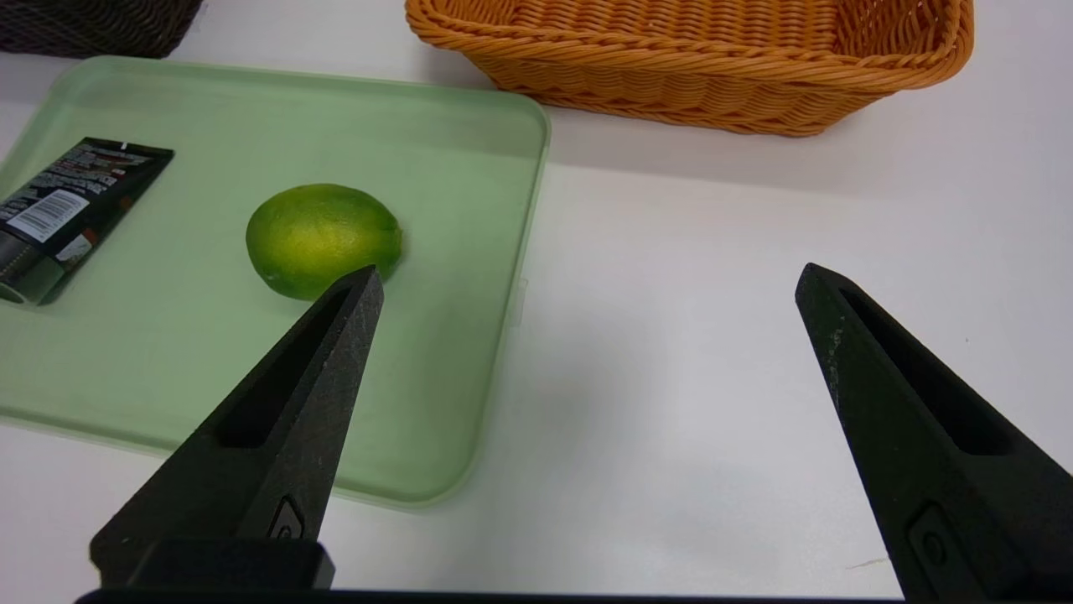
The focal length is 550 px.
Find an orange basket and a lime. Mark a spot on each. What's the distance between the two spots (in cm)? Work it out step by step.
Orange basket: pixel (743, 65), depth ≈ 26.9 cm
Lime: pixel (322, 229), depth ≈ 28.0 cm
Gap in the image plane ≈ 22.8 cm
Depth gap = 28.0 − 26.9 = 1.1 cm
Distance = √(gap in the image plane² + depth gap²) = √(22.8² + 1.1²) = 22.8 cm
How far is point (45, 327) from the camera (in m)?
0.341
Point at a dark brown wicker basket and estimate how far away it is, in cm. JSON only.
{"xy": [61, 28], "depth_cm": 37.9}
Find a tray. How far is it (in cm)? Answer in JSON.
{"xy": [124, 357], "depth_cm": 33.0}
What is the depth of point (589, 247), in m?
0.334
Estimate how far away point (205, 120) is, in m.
0.395
